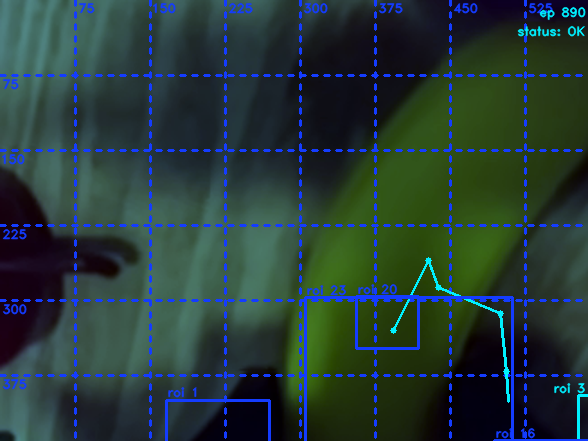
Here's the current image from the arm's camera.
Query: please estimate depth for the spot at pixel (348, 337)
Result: 12.9 centimetres.
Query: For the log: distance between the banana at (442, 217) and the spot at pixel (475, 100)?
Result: 2.2 centimetres.
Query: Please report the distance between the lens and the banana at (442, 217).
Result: 12.3 centimetres.
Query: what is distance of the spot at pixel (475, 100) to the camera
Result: 12.1 centimetres.
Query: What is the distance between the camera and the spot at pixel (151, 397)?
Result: 18.4 centimetres.
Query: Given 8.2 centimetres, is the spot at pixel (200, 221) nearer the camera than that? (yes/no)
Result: No.
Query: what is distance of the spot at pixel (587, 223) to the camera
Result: 14.6 centimetres.
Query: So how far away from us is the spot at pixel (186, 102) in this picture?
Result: 16.3 centimetres.
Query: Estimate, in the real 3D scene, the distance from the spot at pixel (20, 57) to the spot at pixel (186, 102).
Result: 4.9 centimetres.
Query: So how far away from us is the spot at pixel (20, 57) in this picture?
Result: 16.9 centimetres.
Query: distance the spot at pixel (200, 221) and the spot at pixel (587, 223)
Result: 9.1 centimetres.
